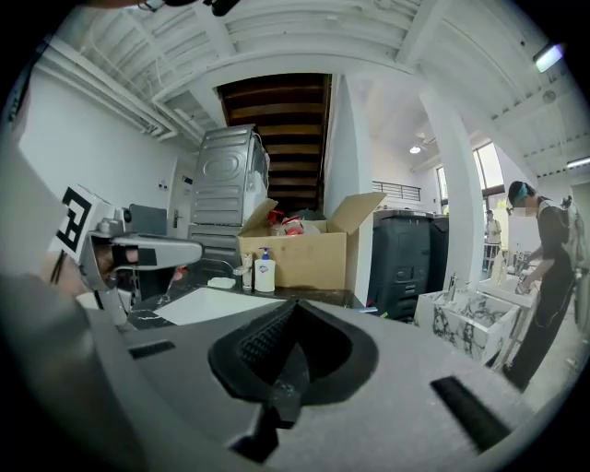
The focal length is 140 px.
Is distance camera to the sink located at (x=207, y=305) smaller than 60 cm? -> Yes.
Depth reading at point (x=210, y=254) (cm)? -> 95.0 cm.
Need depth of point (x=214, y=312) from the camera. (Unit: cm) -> 38.4 cm.
